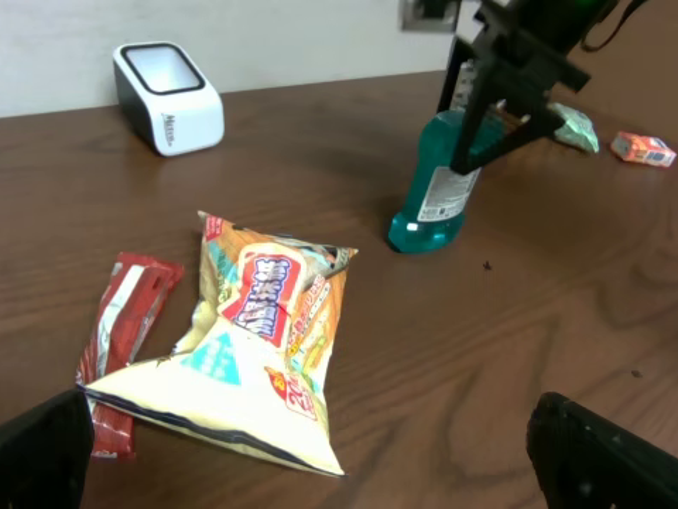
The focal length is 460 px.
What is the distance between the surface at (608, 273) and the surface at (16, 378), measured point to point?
529 mm

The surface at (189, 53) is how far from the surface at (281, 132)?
166 mm

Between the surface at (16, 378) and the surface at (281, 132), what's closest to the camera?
The surface at (16, 378)

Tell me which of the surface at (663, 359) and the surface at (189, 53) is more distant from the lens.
The surface at (189, 53)

